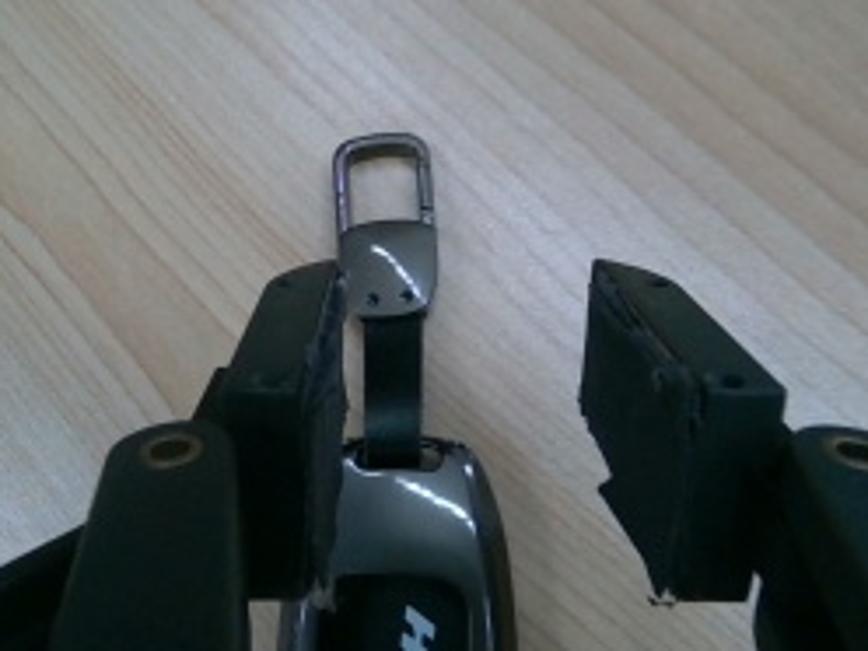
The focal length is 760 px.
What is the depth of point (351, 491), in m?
0.134
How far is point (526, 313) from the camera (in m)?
0.159
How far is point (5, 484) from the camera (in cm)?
15.7
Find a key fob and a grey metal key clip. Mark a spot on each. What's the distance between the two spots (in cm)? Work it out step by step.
Key fob: pixel (411, 638), depth ~ 12.6 cm
Grey metal key clip: pixel (390, 246), depth ~ 15.6 cm
Offset in the image plane ~ 6.7 cm
Depth offset = 15.6 - 12.6 = 3.0 cm
Straight-line distance = sqrt(offset in the image plane**2 + depth offset**2) = sqrt(6.7**2 + 3.0**2) = 7.3 cm
